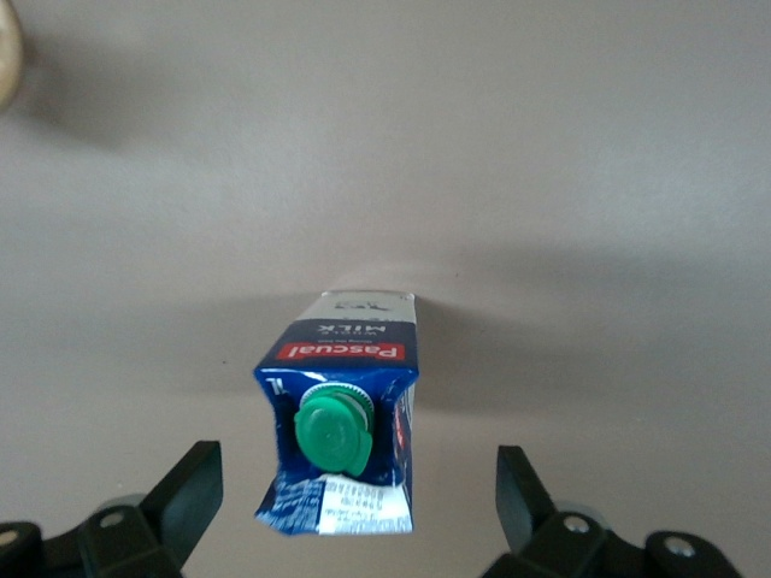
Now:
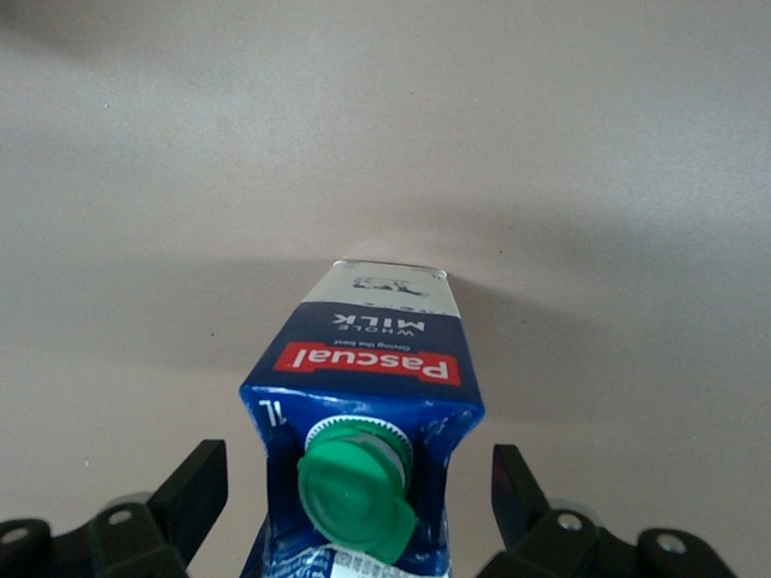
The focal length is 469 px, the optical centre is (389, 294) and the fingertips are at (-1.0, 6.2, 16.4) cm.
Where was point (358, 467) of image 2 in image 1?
[334, 412]
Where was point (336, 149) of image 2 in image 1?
[317, 204]
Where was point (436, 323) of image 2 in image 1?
[395, 326]
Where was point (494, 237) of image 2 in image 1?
[451, 263]
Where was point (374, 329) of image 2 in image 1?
[347, 332]
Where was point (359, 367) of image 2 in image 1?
[335, 354]
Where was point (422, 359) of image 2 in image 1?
[379, 347]
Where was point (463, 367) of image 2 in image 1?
[408, 350]
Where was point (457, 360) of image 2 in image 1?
[404, 346]
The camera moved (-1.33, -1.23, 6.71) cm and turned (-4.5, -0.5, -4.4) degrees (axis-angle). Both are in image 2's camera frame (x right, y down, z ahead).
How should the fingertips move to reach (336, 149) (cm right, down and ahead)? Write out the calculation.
Match in image 1: (317, 204)
Lens distortion: small, but the parallax is too slight for a reliable depth
Depth ≈ 29.5 cm
Right of the camera = (x − centre x) × depth / focal length = (336 − 389) × 29.5 / 469 = -3.3 cm
Down from the camera = (y − centre y) × depth / focal length = (149 − 294) × 29.5 / 469 = -9.1 cm
Offset = (right, down, depth) − fingertips = (-3.3, -9.1, 29.5) − (-1.0, 6.2, 16.4) = (-2.3, -15.3, 13.1) cm
Would closing now pinch that exact spot? no
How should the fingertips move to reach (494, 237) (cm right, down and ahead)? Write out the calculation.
Match in image 1: (451, 263)
Lens distortion: small
Corrected for the turn = (451, 263) rotated by (4.5, 0.5, 4.4) degrees = (459, 231)
Shift in x = 459 − 494 = -35 px
Pixels from centre = 459 − 389 = 70 px
Depth = (focal length × move right − pixels from centre × move ahead) / shift = (469 × (-1.33) − 70 × 6.71) / (-35) = (-623.77 − 469.7) / (-35) = -1093.47 / (-35) = 31.2 cm
Right of the camera = (x − centre x) × depth / focal length = (494 − 389) × 31.2 / 469 = 7.0 cm
Down from the camera = (y − centre y) × depth / focal length = (237 − 294) × 31.2 / 469 = -3.8 cm
Offset = (right, down, depth) − fingertips = (7.0, -3.8, 31.2) − (-1.0, 6.2, 16.4) = (8.0, -10.0, 14.8) cm
Would closing now pinch that exact spot? no
